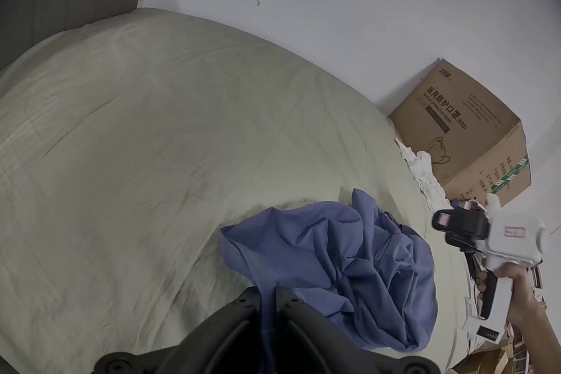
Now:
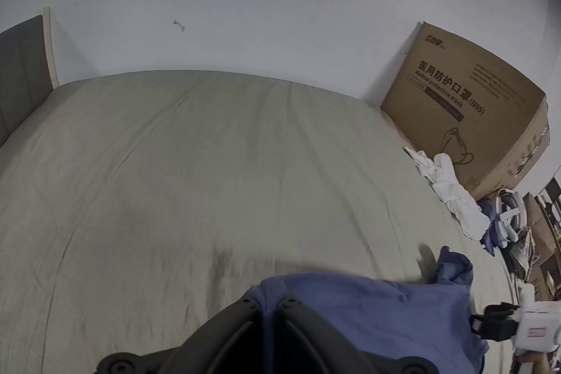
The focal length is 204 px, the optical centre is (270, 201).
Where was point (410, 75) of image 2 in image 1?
[419, 95]
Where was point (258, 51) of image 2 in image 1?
[307, 39]
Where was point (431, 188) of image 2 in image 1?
[408, 168]
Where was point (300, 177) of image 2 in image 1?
[314, 108]
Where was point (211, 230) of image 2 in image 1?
[257, 100]
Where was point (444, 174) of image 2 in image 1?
[421, 163]
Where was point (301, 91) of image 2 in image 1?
[329, 78]
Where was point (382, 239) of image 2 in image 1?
[360, 157]
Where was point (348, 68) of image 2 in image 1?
[371, 75]
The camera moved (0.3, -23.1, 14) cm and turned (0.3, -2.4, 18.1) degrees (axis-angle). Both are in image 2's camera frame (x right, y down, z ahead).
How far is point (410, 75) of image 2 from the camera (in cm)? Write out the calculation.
Same point in image 1: (419, 95)
Lens distortion: too large to triangulate
Depth ≈ 63.4 cm
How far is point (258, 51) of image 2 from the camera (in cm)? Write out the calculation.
Same point in image 1: (307, 39)
Lens distortion: too large to triangulate
Depth ≈ 62.4 cm
